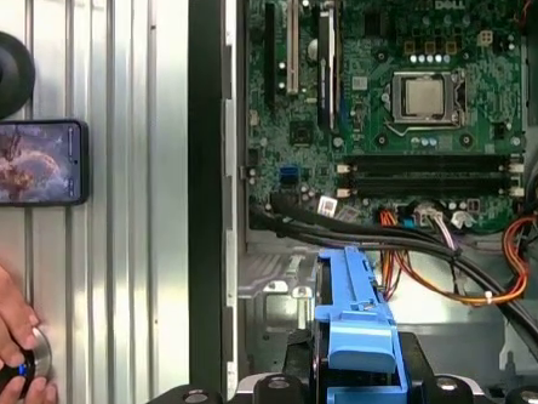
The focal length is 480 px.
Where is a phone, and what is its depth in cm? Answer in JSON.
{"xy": [7, 161], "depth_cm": 44.0}
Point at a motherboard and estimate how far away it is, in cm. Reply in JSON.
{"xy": [385, 77], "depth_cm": 42.6}
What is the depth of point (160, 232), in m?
0.449
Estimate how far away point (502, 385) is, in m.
0.436
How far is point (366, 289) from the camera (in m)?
0.167
